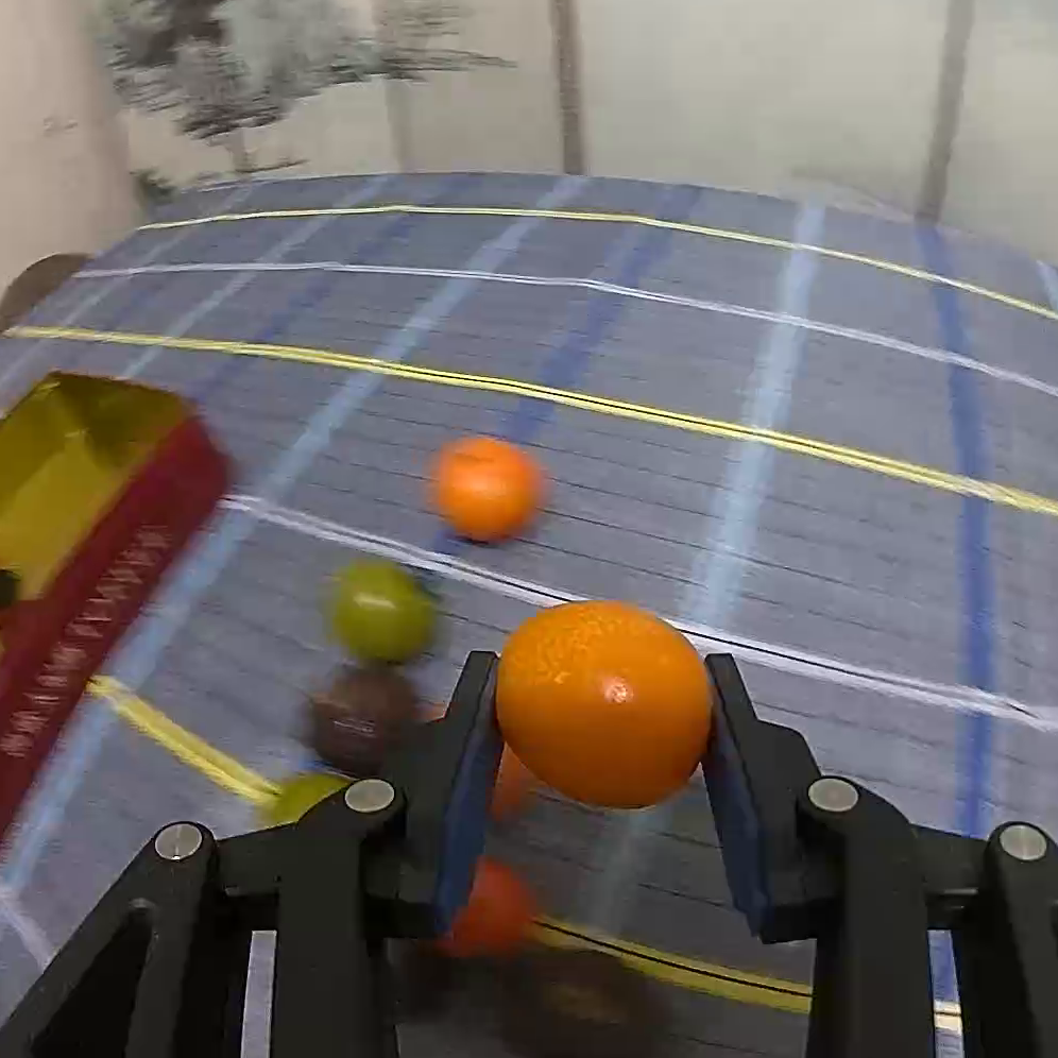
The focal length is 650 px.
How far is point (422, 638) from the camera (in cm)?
20.7
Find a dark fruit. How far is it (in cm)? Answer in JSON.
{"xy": [578, 1013], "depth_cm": 11.8}
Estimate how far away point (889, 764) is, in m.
0.18
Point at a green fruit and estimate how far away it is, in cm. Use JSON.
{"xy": [382, 611], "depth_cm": 19.5}
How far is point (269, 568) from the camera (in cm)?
24.5
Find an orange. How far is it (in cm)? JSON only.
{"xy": [601, 687], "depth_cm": 9.6}
